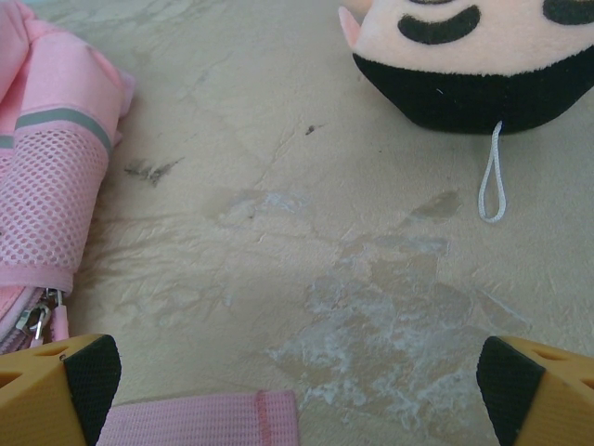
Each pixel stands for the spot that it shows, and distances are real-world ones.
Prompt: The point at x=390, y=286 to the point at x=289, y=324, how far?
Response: 0.046 metres

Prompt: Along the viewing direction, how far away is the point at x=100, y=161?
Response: 0.184 metres

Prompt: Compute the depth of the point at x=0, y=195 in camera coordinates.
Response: 0.153 metres

